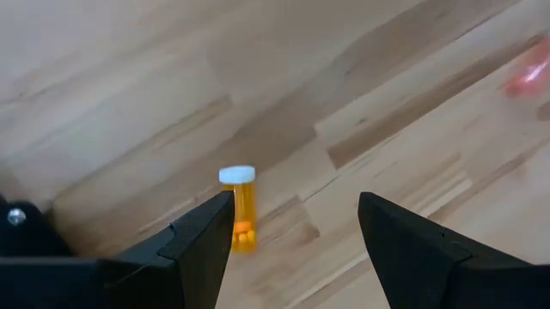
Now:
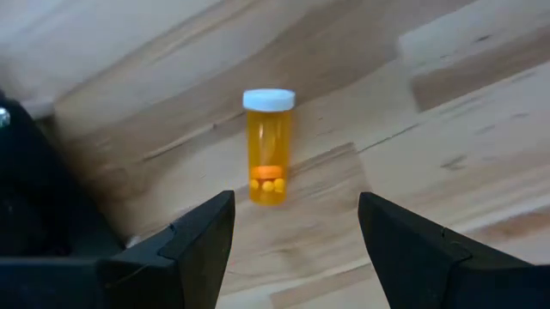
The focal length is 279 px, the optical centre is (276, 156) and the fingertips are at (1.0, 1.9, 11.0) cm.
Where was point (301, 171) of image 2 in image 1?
[265, 222]
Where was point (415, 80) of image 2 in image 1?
[329, 149]
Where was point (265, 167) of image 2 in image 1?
[240, 223]
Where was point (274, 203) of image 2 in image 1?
[249, 251]
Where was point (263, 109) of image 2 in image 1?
[235, 182]
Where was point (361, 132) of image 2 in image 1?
[301, 188]
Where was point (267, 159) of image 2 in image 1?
[241, 216]
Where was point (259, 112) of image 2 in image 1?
[232, 184]
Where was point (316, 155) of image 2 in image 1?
[273, 209]
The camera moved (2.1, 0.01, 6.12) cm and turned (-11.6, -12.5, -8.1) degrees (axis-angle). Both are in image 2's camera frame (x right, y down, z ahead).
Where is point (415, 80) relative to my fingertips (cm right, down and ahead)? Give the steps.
Same point in image 1: (329, 149)
Lens distortion: small
Corrected for the turn = (329, 149) rotated by (11.6, 12.5, 8.1) degrees = (403, 102)
Disparity in y = 102 - 80 = 22 px
Pixels from centre = 102 - 156 = -54 px
Depth = (focal length * move down - pixels from centre * move ahead) / disparity = (279 * 0.01 - (-54) * 6.12) / 22 = (2.79 - (-330.48)) / 22 = 333.27 / 22 = 15.1 cm
Right of the camera = (x - centre x) * depth / focal length = (415 - 276) * 15.1 / 279 = 7.5 cm
Down from the camera = (y - centre y) * depth / focal length = (80 - 156) * 15.1 / 279 = -4.1 cm
Offset = (right, down, depth) - fingertips = (7.5, -4.1, 15.1) - (1.0, 1.9, 11.0) = (6.5, -6.0, 4.1) cm
Would closing now pinch that exact spot? no
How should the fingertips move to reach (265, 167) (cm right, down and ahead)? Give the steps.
Same point in image 1: (240, 223)
Lens distortion: small
Corrected for the turn = (240, 223) rotated by (11.6, 12.5, 8.1) degrees = (296, 164)
Disparity in x = 296 - 265 = 31 px
Pixels from centre = 296 - 276 = 20 px
Depth = (focal length * move right - pixels from centre * move ahead) / disparity = (279 * 2.1 - 20 * 6.12) / 31 = (585.9 - 122.4) / 31 = 463.5 / 31 = 15.0 cm
Right of the camera = (x - centre x) * depth / focal length = (265 - 276) * 15.0 / 279 = -0.6 cm
Down from the camera = (y - centre y) * depth / focal length = (167 - 156) * 15.0 / 279 = 0.6 cm
Offset = (right, down, depth) - fingertips = (-0.6, 0.6, 15.0) - (1.0, 1.9, 11.0) = (-1.6, -1.3, 4.0) cm
Would closing now pinch that exact spot? no
